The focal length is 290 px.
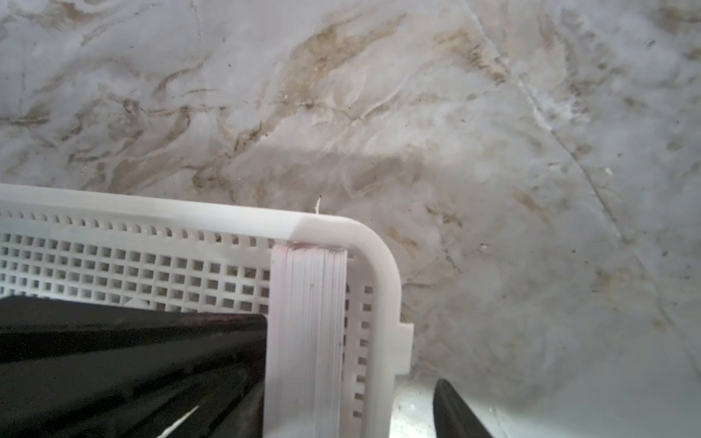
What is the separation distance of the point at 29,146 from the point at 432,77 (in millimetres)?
238

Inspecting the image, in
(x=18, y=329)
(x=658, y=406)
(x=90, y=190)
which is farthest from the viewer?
(x=90, y=190)

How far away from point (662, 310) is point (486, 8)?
131 millimetres

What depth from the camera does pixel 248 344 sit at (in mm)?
97

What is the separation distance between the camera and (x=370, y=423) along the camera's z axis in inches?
3.48

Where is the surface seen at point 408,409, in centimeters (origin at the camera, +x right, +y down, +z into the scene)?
(2.5, 7.7, 12.2)

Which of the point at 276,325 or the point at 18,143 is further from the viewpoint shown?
the point at 18,143

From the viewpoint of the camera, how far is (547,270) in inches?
4.52

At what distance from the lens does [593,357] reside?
10.9 centimetres

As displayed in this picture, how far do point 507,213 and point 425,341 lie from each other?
0.061 m

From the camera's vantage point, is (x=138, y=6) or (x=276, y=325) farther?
(x=138, y=6)

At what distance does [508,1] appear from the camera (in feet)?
0.412

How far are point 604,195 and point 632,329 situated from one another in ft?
0.159

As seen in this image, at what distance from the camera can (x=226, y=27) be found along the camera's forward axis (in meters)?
0.154

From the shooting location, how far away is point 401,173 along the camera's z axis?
130 mm

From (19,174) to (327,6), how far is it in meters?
0.208

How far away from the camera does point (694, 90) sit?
109mm

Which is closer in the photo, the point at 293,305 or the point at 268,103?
the point at 293,305

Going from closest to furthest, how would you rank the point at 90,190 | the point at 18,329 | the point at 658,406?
the point at 18,329, the point at 658,406, the point at 90,190

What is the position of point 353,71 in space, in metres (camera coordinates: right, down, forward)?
(0.001, -0.064, 0.138)

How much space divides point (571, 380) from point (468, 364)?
0.038m

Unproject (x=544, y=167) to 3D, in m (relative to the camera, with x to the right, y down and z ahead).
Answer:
(0.078, -0.019, 0.118)

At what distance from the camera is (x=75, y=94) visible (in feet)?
0.570
